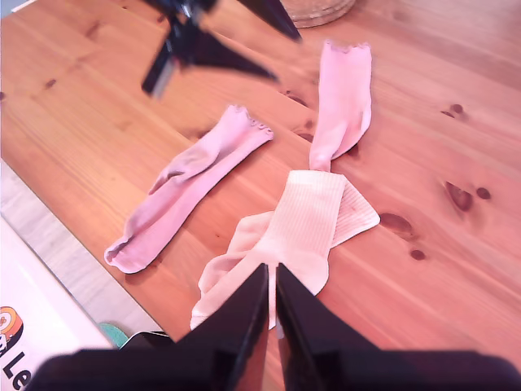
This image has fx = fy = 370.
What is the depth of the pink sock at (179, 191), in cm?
44.5
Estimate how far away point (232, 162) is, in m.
0.450
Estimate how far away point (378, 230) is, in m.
0.393
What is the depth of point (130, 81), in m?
0.560
